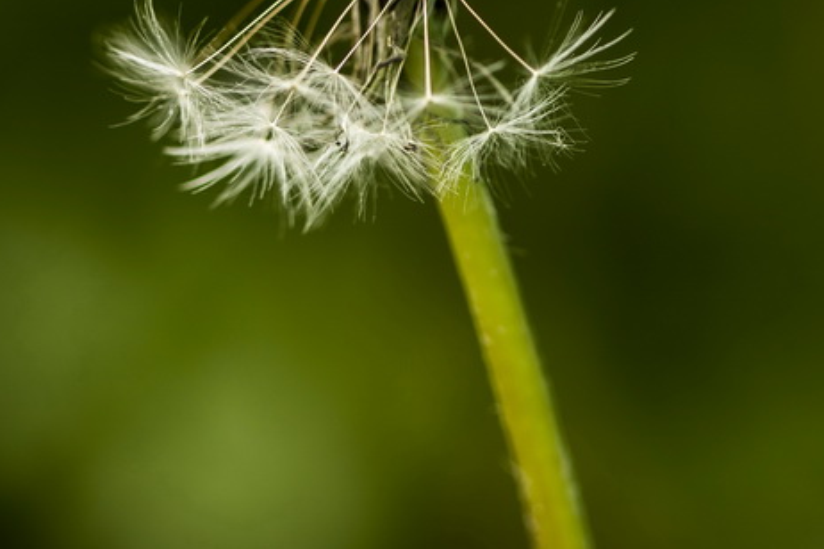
Please determine how far apart the surface at (309, 132) and the dandelion at pixel (359, 63) are. -> 0.009 m
So is the surface at (402, 47) further from the camera than 0.2 m, would you say? -> no
From where this photo was taken, how far away is the dandelion at pixel (359, 63)? -> 0.146 m
